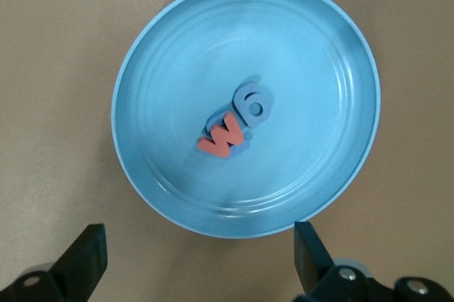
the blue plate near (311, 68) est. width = 8in
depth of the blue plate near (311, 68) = 10in
